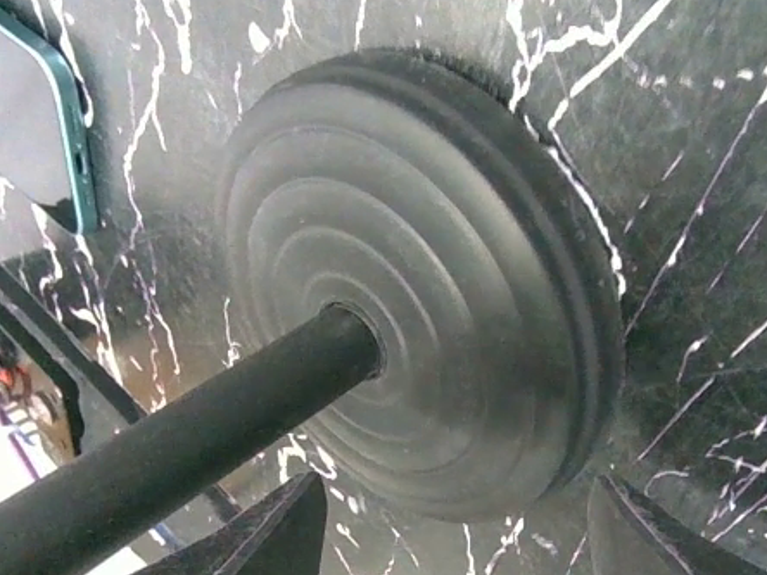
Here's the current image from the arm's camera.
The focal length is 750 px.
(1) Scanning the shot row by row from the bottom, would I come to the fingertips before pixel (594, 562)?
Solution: No.
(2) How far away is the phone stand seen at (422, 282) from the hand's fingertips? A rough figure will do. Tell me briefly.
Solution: The distance from the fingertips to the phone stand seen at (422, 282) is 4 centimetres.
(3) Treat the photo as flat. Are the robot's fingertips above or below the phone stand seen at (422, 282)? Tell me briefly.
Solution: The robot's fingertips appear below the phone stand seen at (422, 282) in the photo.
